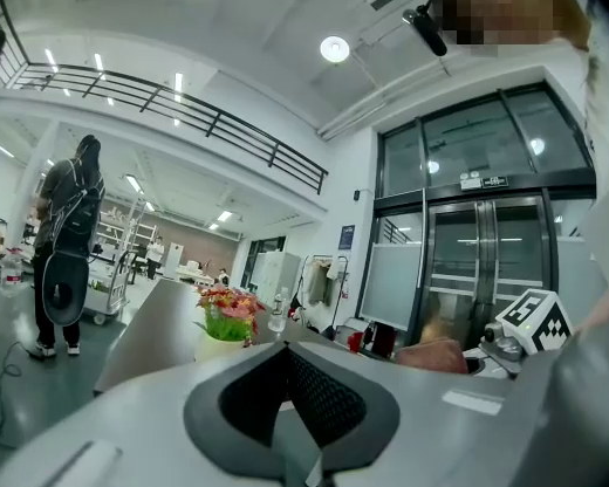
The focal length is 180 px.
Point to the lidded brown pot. I don't see a lidded brown pot.
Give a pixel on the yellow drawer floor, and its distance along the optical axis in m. The camera can't see the yellow drawer floor from here.
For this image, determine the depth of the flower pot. Depth: 0.33 m.
